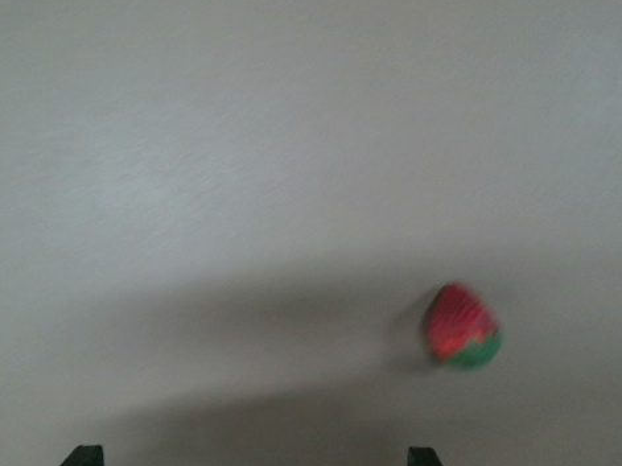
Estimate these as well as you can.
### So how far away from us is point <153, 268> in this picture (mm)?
229 mm

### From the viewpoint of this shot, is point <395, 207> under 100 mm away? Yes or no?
no

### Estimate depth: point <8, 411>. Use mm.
219 mm

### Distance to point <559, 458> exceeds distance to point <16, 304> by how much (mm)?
36 mm

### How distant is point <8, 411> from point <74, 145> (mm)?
123 mm

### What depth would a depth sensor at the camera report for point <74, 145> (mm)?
224 mm

